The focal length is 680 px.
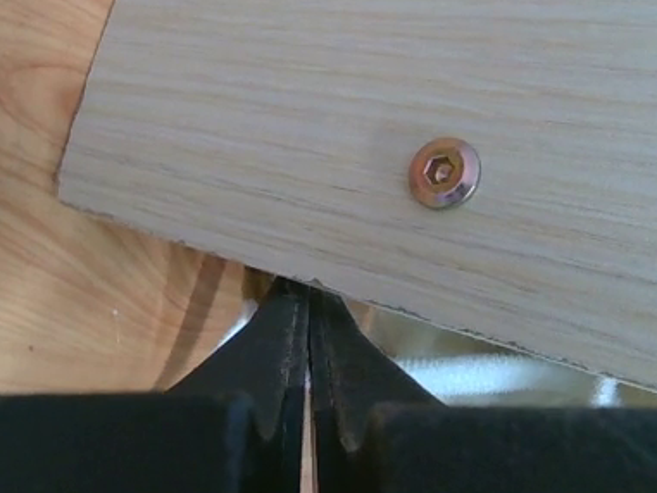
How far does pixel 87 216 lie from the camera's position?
169mm

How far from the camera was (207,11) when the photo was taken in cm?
14.3

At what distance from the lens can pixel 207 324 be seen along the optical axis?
217 mm

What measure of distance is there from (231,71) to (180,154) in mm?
20

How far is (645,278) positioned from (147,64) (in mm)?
111

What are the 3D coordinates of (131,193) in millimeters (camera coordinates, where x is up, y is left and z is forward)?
(11, 42, 143)

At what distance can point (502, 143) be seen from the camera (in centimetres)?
10.4

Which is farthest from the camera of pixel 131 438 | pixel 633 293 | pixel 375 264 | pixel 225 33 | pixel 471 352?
pixel 471 352

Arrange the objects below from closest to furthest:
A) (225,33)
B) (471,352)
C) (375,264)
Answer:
(375,264) → (225,33) → (471,352)

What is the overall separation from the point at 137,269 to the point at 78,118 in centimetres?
4.8

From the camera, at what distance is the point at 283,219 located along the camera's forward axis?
122mm

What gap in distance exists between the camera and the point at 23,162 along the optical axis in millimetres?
151

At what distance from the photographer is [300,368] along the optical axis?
9.6cm

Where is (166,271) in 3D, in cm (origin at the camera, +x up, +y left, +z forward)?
(-0.7, 4.7, 19.7)

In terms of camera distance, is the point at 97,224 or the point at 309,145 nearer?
the point at 309,145

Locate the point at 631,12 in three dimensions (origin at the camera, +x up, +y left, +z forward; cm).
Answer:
(3.4, -4.5, 9.8)

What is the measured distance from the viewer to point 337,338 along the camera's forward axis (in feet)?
0.34

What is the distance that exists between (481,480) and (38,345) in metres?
0.15

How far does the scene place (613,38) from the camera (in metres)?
0.10

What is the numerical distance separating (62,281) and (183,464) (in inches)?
5.76

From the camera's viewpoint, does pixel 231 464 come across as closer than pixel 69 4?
Yes

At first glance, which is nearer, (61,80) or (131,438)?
(131,438)

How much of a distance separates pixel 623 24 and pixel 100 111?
112mm
